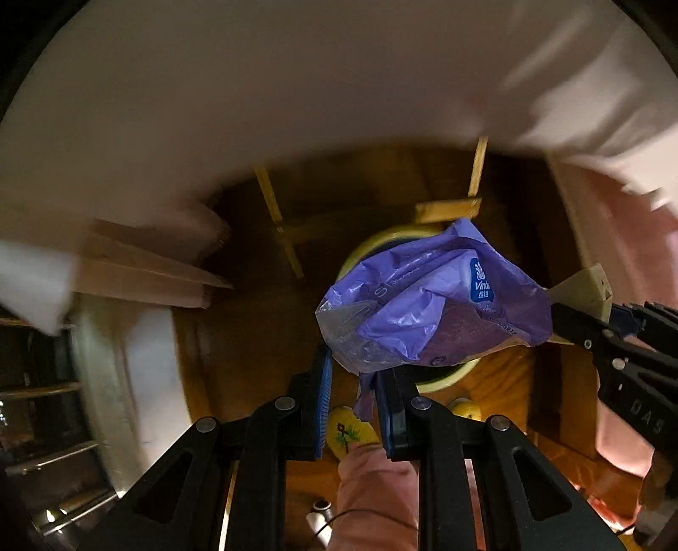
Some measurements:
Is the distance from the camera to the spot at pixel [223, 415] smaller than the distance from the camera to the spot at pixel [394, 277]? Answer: No.
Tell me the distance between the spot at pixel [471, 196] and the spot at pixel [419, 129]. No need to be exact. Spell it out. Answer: Four hundred twenty-nine millimetres.
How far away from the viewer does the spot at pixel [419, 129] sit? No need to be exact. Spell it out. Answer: Ninety-six millimetres.
